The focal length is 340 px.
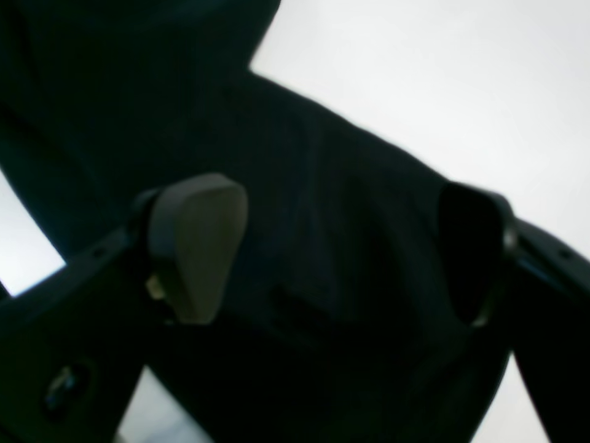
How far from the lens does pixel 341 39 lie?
0.233 metres

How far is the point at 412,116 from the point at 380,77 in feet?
0.117

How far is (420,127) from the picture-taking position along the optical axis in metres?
0.222

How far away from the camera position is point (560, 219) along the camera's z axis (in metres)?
0.201

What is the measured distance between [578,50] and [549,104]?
4.3cm

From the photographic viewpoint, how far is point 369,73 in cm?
23.0

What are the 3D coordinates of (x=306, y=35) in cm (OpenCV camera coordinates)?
(0.9, -13.0, 23.6)

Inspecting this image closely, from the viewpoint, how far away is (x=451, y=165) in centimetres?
21.7

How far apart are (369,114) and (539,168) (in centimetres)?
11.9

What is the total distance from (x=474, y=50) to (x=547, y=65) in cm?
4.9

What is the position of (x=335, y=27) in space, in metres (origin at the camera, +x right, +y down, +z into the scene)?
(0.029, -0.135, 0.233)

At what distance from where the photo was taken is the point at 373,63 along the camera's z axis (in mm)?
229

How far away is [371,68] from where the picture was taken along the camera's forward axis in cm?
22.9

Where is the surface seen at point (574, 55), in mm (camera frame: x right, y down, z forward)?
(188, -112, 206)

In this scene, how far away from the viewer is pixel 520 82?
0.695 feet

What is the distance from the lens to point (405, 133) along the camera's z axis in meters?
0.224

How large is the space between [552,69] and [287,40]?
18.2 cm
